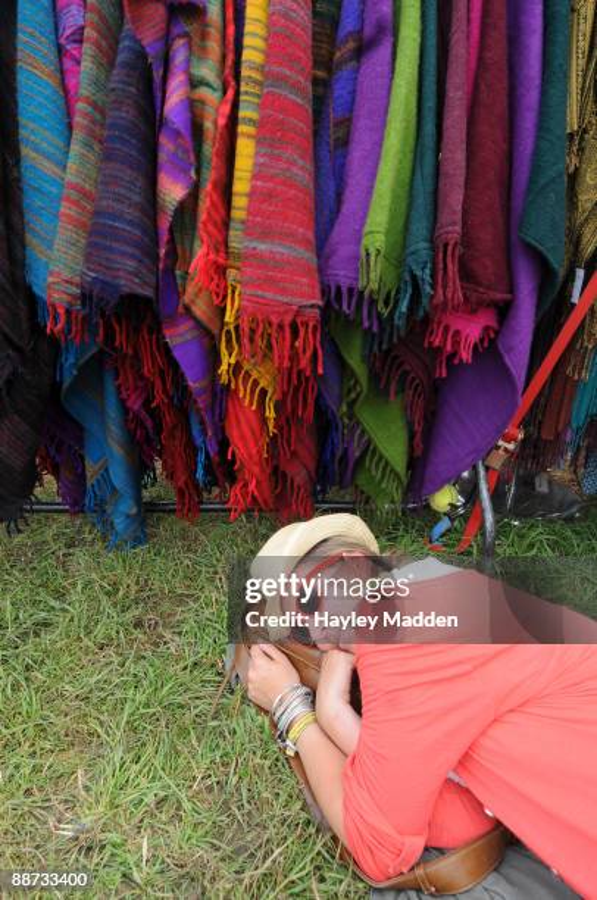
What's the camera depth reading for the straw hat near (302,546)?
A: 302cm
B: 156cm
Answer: B: 156cm
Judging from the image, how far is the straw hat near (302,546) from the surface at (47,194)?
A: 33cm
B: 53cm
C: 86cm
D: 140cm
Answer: C: 86cm
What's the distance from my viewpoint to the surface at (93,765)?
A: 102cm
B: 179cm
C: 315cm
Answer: B: 179cm
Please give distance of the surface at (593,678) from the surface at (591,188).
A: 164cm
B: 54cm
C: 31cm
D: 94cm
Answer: D: 94cm
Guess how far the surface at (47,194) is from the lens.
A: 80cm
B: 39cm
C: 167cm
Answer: C: 167cm
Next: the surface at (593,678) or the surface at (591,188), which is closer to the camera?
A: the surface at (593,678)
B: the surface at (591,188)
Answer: A: the surface at (593,678)
